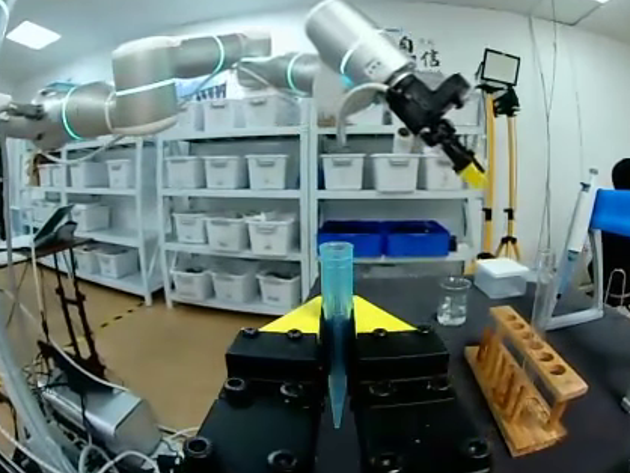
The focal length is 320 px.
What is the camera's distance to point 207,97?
2.58m

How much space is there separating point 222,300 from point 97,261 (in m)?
1.50

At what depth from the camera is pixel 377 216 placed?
8.284ft

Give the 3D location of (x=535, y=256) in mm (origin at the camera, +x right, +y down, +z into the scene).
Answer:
(1922, 258, 2318)

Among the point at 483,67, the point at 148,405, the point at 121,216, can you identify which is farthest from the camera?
the point at 121,216

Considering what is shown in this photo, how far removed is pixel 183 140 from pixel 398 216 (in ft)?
6.08

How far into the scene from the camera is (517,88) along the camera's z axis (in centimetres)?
211.3

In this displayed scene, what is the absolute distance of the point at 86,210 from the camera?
2.44m

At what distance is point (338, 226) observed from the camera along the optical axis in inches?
93.94

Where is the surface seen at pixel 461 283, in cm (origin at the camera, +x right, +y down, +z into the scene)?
(29.0, 10.3, 58.6)

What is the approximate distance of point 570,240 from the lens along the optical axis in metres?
0.41

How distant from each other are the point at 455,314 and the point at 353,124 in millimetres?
1687

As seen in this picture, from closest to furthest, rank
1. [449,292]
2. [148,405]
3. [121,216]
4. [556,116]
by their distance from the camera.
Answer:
1. [449,292]
2. [148,405]
3. [556,116]
4. [121,216]

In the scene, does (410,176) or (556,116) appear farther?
(556,116)

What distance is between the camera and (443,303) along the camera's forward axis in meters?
0.57

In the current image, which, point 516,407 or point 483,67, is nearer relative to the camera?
point 516,407

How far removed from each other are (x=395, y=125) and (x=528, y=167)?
1.37m

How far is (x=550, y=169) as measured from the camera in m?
2.18

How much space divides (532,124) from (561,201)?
0.75m

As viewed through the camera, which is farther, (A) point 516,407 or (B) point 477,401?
(B) point 477,401

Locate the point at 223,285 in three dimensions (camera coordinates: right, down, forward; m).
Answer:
(-0.668, 0.372, 2.264)

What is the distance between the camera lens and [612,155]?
2016 millimetres

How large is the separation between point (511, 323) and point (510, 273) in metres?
0.33
